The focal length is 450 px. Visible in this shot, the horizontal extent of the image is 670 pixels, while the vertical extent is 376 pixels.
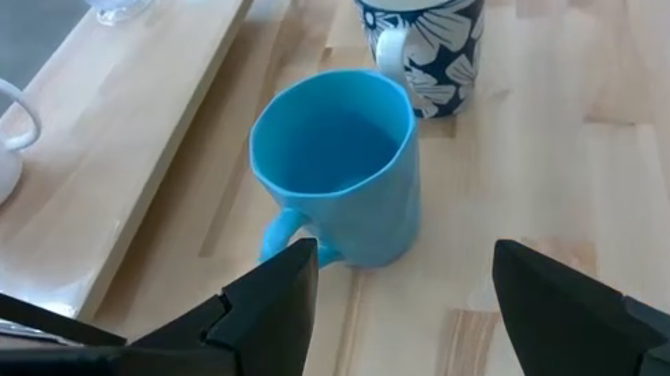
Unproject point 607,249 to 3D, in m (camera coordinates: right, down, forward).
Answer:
(0.160, 0.036, 0.249)

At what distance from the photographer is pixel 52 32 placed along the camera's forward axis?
8.076 feet

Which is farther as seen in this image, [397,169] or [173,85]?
[173,85]

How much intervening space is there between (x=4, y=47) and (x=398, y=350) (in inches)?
118.55

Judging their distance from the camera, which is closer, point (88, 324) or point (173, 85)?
point (88, 324)

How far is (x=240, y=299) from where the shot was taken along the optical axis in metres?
0.074

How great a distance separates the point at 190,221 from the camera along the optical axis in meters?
0.348

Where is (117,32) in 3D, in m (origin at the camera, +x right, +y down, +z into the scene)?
(-0.216, -0.155, 0.452)

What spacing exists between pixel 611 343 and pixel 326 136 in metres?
0.232

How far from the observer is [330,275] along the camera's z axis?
29.1 cm

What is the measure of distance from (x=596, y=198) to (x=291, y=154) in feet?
0.629

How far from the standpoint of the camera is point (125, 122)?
0.364 meters

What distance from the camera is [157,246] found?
343 millimetres

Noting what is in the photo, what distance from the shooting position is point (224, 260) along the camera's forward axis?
12.59 inches

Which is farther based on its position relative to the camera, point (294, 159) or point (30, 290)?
point (30, 290)

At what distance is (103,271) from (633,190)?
0.336 metres

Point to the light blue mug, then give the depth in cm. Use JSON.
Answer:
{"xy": [342, 176], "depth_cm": 30.9}

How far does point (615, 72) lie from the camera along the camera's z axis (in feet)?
1.040
